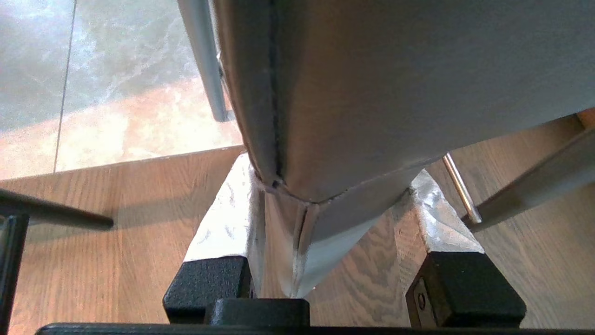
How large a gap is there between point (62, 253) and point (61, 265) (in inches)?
0.84

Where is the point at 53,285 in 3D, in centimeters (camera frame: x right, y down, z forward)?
(-42.4, 20.0, 51.7)

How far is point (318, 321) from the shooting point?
0.539 m

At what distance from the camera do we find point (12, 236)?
1.256 ft

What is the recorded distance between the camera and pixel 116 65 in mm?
710

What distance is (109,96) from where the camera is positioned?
676mm

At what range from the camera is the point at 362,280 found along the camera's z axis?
1.882ft

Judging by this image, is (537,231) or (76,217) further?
(537,231)

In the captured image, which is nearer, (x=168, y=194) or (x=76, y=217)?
(x=76, y=217)

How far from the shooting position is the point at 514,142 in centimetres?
73.1

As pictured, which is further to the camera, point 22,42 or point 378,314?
point 22,42

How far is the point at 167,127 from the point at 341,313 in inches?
20.52

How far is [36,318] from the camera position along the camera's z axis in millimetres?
495

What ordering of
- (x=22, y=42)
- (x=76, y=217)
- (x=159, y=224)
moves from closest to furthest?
(x=76, y=217)
(x=159, y=224)
(x=22, y=42)

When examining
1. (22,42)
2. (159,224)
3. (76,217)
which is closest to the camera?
(76,217)

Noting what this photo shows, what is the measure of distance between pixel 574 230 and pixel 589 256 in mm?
55

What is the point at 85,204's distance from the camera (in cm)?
57.8

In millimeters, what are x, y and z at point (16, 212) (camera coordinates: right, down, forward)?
(-362, 54, 384)

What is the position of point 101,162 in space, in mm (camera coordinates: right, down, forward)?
(-404, -18, 613)

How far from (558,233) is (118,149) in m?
0.961

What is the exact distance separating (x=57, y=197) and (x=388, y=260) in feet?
2.152

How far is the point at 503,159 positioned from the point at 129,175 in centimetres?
83.9

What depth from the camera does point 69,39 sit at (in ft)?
2.388
